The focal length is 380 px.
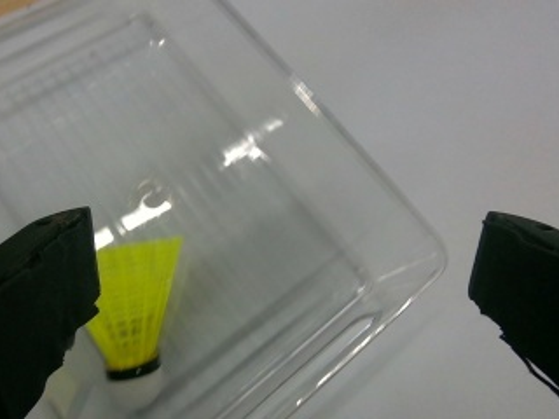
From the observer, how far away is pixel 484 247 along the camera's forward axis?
0.086 metres

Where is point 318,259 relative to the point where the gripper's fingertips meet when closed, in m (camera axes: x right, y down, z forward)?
(0.023, 0.023, 0.119)

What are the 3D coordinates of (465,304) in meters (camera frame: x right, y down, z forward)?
(0.113, 0.058, 0.241)

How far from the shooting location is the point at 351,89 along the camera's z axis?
0.276m

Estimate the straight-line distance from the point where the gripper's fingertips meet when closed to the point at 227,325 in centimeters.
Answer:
11.8

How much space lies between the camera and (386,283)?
23.6cm

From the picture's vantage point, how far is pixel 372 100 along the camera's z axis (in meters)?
0.277

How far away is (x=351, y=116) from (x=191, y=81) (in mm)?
114

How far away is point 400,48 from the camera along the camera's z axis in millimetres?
296

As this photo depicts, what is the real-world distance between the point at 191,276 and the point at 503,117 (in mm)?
251

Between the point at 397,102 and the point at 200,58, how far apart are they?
5.68 inches

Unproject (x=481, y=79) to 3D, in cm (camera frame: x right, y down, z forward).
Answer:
(15.2, -9.9, 29.9)

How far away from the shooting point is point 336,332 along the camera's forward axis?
0.728ft

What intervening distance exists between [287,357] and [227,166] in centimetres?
12.0

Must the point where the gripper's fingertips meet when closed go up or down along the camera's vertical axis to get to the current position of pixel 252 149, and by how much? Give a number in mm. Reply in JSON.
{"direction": "up", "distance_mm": 47}

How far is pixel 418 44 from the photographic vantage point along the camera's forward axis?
30.0 cm

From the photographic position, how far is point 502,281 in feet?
0.272

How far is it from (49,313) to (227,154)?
7.37 inches

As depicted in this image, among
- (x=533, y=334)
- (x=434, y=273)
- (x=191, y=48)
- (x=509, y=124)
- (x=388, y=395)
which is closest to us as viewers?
(x=533, y=334)

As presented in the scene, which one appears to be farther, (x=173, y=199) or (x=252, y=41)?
(x=252, y=41)

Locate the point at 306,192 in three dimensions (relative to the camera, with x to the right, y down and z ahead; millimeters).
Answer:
(17, -11, 246)

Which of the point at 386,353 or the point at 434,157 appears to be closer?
the point at 386,353

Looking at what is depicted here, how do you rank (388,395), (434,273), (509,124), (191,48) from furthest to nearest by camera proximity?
(509,124) → (191,48) → (434,273) → (388,395)

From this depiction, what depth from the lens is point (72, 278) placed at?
0.238ft

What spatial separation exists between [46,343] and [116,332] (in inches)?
5.14

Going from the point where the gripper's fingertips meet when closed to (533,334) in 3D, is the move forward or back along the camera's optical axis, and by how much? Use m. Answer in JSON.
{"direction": "back", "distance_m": 0.037}

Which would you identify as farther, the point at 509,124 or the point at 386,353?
the point at 509,124
